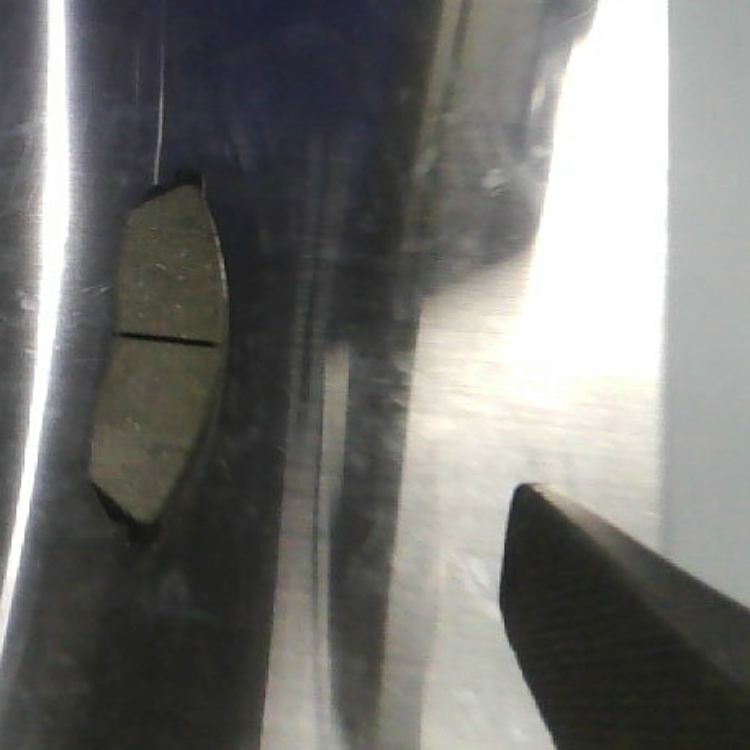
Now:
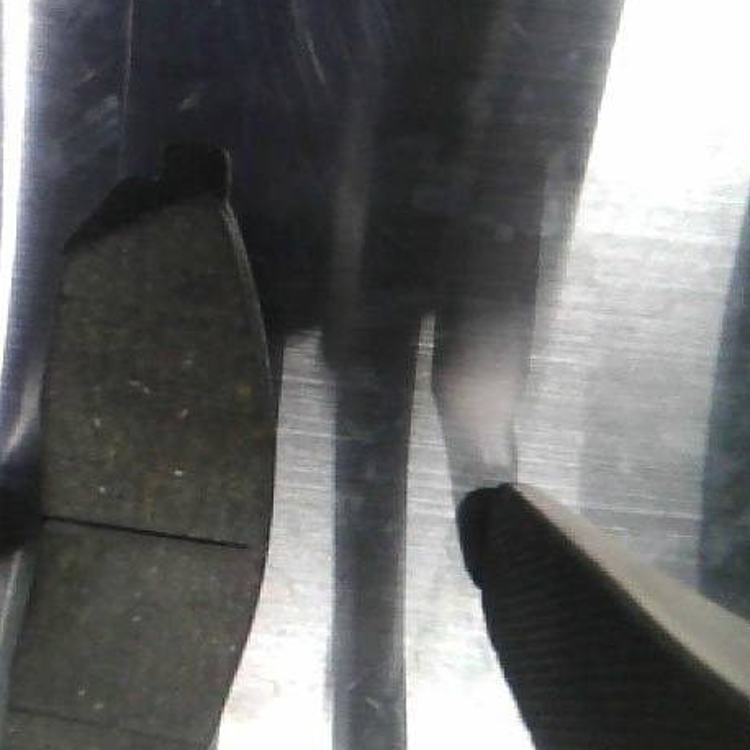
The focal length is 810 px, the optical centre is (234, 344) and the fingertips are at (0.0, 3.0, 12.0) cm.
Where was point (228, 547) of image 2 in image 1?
[201, 342]
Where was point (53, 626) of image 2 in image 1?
[116, 386]
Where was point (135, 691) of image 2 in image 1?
[156, 418]
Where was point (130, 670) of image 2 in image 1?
[153, 406]
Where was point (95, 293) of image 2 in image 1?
[141, 224]
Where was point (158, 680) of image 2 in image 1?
[167, 411]
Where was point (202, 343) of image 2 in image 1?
[189, 245]
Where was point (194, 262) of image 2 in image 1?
[185, 210]
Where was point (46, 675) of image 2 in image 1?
[112, 411]
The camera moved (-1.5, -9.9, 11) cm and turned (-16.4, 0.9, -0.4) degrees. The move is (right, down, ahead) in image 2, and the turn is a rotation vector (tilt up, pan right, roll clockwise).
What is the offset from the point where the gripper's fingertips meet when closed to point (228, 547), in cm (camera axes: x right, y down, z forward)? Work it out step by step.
Same point in image 1: (201, 342)
Lens distortion: small
With the camera's turn undone = (201, 342) rotated by (16.4, -0.9, 0.4) degrees = (187, 103)
Parallax in y = 103 - 547 = -444 px
Pixels from centre = 103 - 344 = -241 px
Depth = (focal length × move down - pixels from centre × move ahead) / parallax = (810 × (-9.9) - (-241) × 11) / (-444) = (-8019 - (-2651)) / (-444) = -5368 / (-444) = 12.1 cm
Right of the camera = (x - centre x) × depth / focal length = (228 - 234) × 12.1 / 810 = -0.1 cm
Down from the camera = (y - centre y) × depth / focal length = (547 - 344) × 12.1 / 810 = 3.0 cm
Offset = (right, down, depth) - fingertips = (-0.1, 3.0, 12.1) - (0.0, 3.0, 12.0) = (-0.1, 0.0, 0.1) cm
Between the fingers? yes
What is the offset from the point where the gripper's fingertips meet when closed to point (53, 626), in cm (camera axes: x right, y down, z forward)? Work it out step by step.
Same point in image 1: (116, 386)
Lens distortion: small
With the camera's turn undone = (116, 386) rotated by (16.4, -0.9, 0.4) degrees = (100, 149)
Parallax in y = 149 - 626 = -477 px
Pixels from centre = 149 - 344 = -195 px
Depth = (focal length × move down - pixels from centre × move ahead) / parallax = (810 × (-9.9) - (-195) × 11) / (-477) = (-8019 - (-2145)) / (-477) = -5874 / (-477) = 12.3 cm
Right of the camera = (x - centre x) × depth / focal length = (53 - 234) × 12.3 / 810 = -2.7 cm
Down from the camera = (y - centre y) × depth / focal length = (626 - 344) × 12.3 / 810 = 4.3 cm
Offset = (right, down, depth) - fingertips = (-2.7, 4.3, 12.3) - (0.0, 3.0, 12.0) = (-2.7, 1.3, 0.3) cm
Between the fingers? maybe
